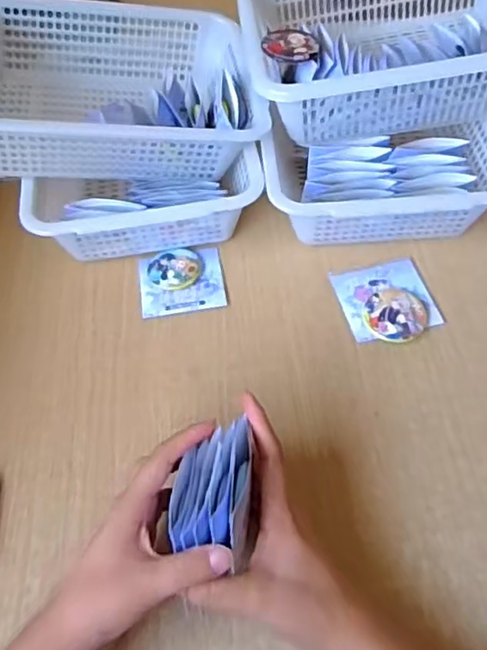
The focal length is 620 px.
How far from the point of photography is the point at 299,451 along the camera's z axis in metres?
0.59

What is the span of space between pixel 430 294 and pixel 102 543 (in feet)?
1.33

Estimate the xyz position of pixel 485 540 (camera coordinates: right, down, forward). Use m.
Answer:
(0.195, 0.170, 0.549)

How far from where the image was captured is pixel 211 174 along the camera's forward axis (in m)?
0.67

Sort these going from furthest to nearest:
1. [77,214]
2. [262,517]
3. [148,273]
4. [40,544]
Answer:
[148,273] → [77,214] → [40,544] → [262,517]

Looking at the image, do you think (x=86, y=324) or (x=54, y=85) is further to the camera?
(x=54, y=85)

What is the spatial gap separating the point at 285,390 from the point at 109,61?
18.18 inches

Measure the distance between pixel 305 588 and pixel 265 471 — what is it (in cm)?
7.8

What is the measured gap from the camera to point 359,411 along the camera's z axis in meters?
0.61

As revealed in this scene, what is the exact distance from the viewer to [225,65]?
75.2cm

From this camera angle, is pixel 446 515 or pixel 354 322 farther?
pixel 354 322

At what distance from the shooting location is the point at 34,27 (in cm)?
69.8

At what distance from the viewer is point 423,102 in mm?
624

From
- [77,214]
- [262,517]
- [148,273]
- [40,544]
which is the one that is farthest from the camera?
[148,273]

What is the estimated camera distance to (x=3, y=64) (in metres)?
0.69

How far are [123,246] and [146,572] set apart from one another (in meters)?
0.34

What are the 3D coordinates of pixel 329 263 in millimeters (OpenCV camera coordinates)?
(94, -71, 691)

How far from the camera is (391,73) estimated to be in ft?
2.01

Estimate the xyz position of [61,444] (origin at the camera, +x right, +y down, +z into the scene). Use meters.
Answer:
(-0.172, 0.109, 0.590)

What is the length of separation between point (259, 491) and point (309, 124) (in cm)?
37.3

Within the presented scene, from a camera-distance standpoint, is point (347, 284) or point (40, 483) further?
point (347, 284)

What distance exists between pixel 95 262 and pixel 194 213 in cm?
14.5

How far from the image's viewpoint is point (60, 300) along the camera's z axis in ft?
2.21
